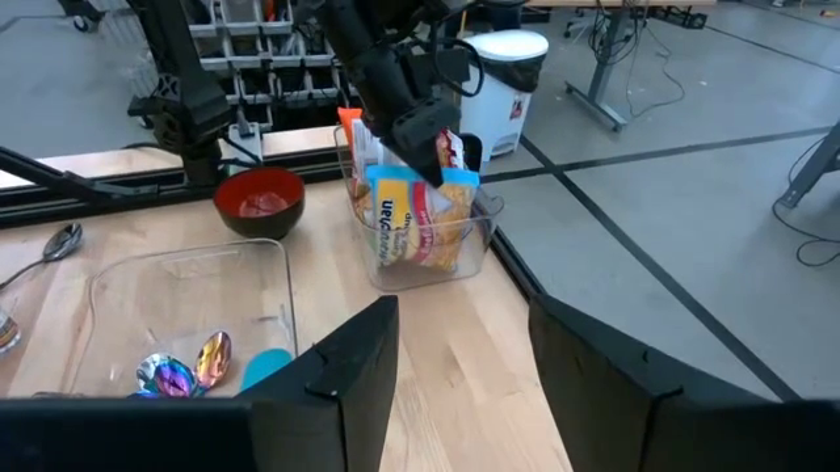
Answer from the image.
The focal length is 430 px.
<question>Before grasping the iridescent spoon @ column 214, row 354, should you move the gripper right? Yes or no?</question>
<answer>No.</answer>
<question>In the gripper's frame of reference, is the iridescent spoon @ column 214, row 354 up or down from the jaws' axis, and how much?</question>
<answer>Down: 19.7 centimeters.</answer>
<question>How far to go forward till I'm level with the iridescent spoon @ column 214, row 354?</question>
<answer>About 25.1 centimeters.</answer>
